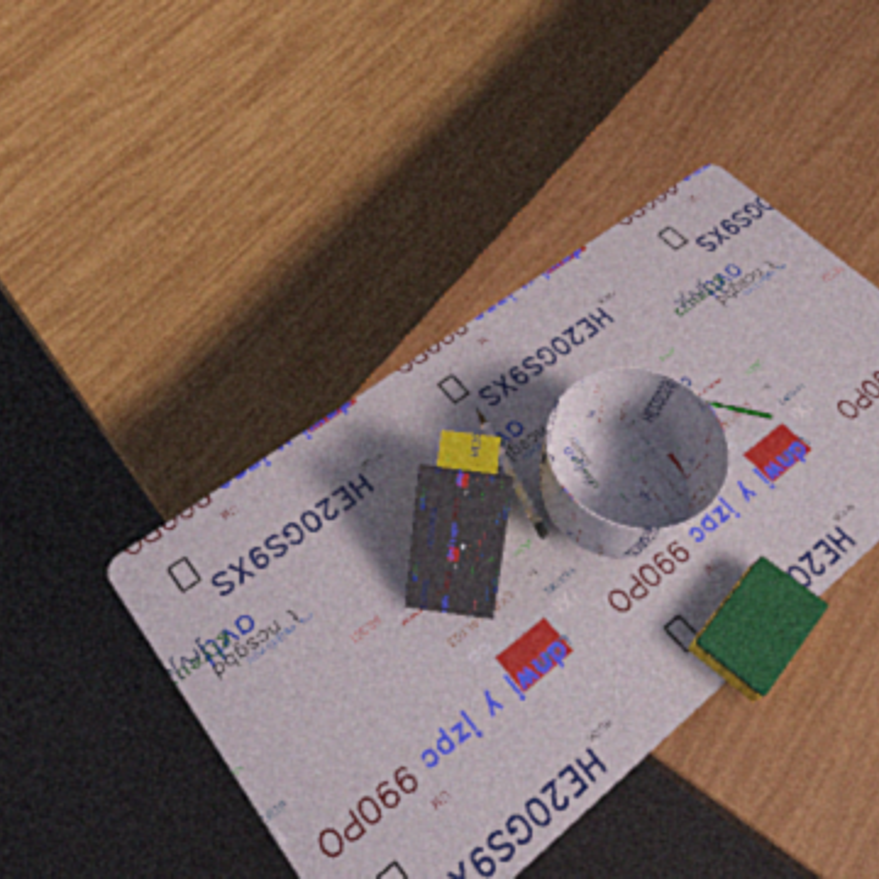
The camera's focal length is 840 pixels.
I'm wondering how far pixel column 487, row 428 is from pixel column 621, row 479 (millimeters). 113 millimetres
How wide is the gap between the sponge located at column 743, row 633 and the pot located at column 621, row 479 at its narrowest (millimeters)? 50 millimetres
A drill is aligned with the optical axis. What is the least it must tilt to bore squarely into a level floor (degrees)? 27°
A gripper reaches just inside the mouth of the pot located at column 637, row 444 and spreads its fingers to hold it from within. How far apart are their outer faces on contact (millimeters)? 126 millimetres
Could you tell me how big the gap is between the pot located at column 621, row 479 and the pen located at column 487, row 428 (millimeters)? 8 millimetres
